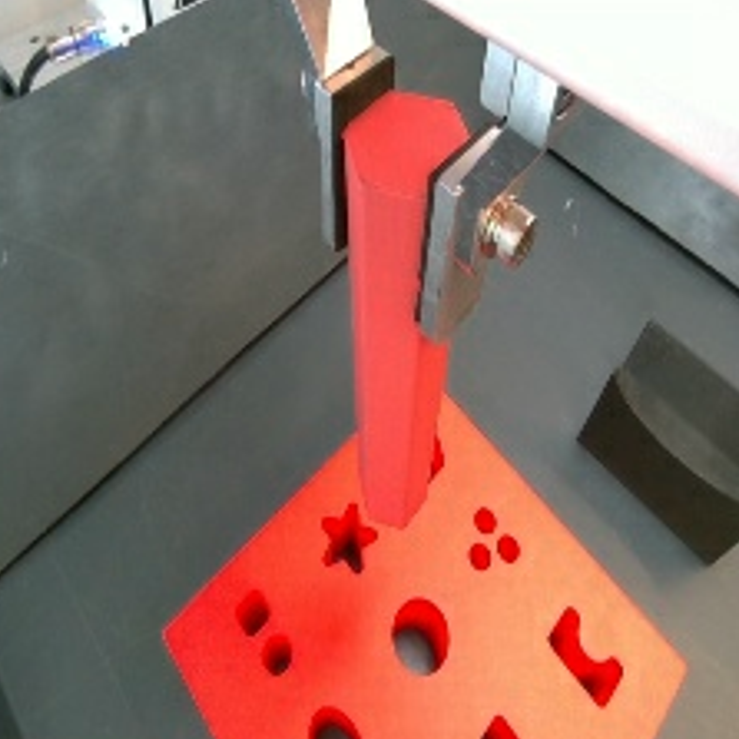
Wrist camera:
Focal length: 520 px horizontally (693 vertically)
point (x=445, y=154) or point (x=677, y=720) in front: point (x=445, y=154)
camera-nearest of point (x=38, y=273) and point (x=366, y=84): point (x=366, y=84)
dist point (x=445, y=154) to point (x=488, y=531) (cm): 27.7
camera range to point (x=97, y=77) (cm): 38.1
